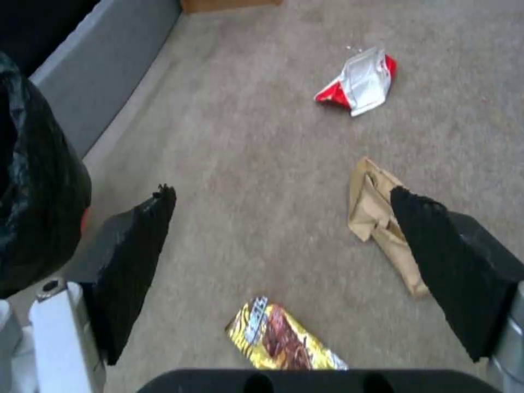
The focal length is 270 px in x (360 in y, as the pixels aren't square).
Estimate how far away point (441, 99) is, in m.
0.474
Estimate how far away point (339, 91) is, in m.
0.501
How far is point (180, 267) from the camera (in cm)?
48.8
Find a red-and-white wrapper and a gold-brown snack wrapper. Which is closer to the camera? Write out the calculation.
Red-and-white wrapper: pixel (359, 82), depth ~ 50.3 cm
Gold-brown snack wrapper: pixel (279, 338), depth ~ 37.0 cm
Comparison: 37.0 < 50.3
Closer to the camera: gold-brown snack wrapper
